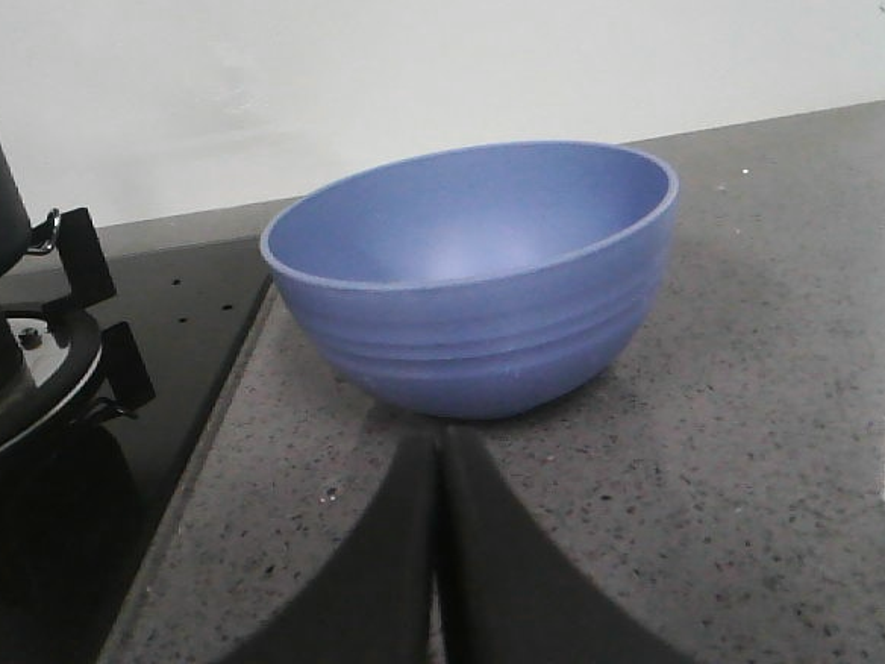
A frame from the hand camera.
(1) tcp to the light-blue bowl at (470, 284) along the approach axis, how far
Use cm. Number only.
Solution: 9.1
